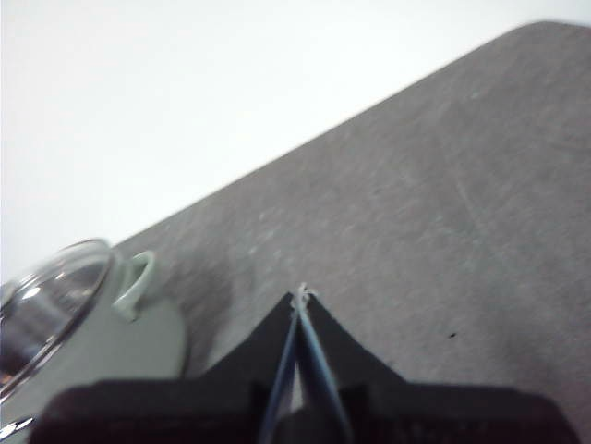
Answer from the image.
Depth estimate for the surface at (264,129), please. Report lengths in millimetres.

763 millimetres, roughly.

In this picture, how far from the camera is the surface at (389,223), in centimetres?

Estimated at 47.1 centimetres.

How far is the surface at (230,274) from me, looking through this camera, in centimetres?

55.4 centimetres or so.

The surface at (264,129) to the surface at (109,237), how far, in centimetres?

Somewhere around 38.8 centimetres.

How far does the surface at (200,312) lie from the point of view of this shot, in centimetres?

51.8 centimetres.

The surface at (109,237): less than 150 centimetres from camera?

yes

